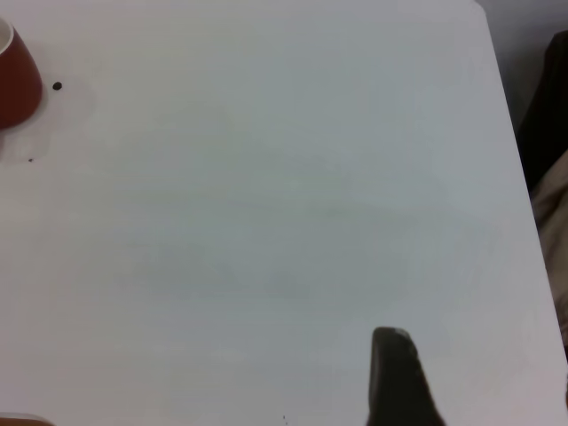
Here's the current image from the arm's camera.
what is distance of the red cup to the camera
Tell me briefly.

Maybe 20.5 inches.

